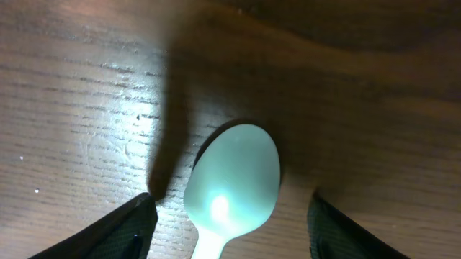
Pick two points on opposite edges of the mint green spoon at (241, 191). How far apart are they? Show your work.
True size ≈ 3.5 cm
Edge pixels: (185, 191), (278, 191)
Size in the image = 278 − 185 = 93 px
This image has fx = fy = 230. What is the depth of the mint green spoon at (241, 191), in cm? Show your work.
Distance = focal length × true size ÷ size in the image = 230 × 3.5 ÷ 93 = 8.7 cm
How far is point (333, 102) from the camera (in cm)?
7.5
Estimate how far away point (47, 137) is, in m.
0.088
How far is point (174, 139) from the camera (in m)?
0.085
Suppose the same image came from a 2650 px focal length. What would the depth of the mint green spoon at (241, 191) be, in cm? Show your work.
Distance = focal length × true size ÷ size in the image = 2650 × 3.5 ÷ 93 = 99.7 cm
